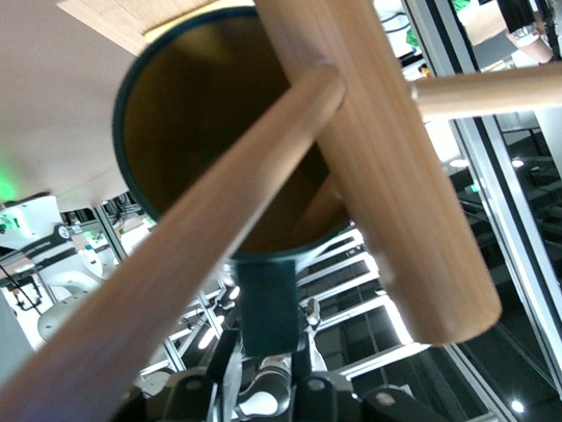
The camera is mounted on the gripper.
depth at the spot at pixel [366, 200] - 0.085 metres.
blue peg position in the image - Not found.
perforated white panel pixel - Not found.
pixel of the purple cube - No purple cube in this image.
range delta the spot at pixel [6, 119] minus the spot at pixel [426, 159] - 0.491 metres.
